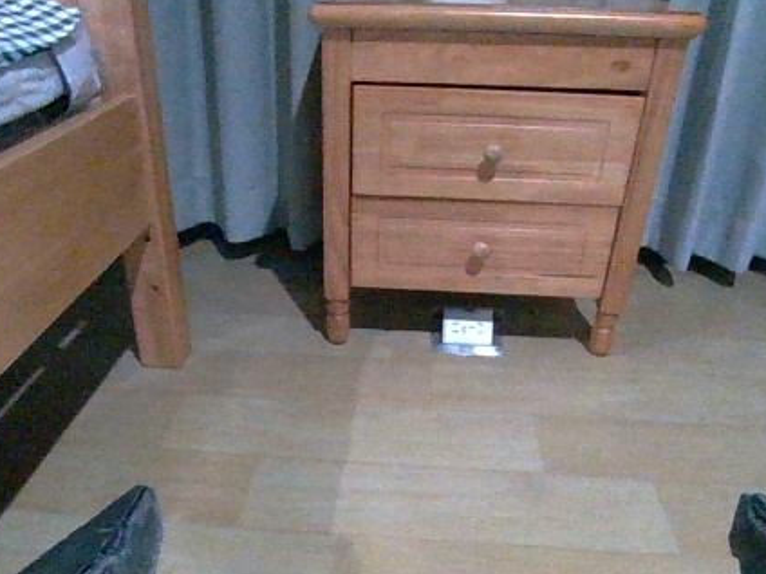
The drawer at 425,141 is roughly 138 mm across.
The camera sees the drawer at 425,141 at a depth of 947 mm.
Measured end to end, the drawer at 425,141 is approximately 367 mm.
